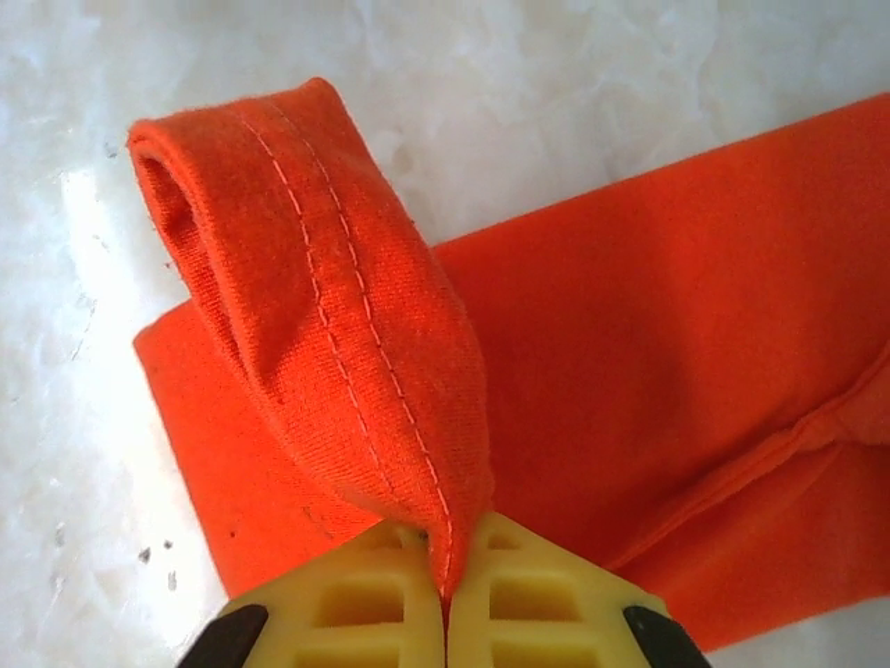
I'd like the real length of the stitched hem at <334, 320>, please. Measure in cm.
6.4cm
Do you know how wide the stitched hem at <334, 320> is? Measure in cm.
2.9cm
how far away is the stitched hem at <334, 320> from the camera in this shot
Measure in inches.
2.7in
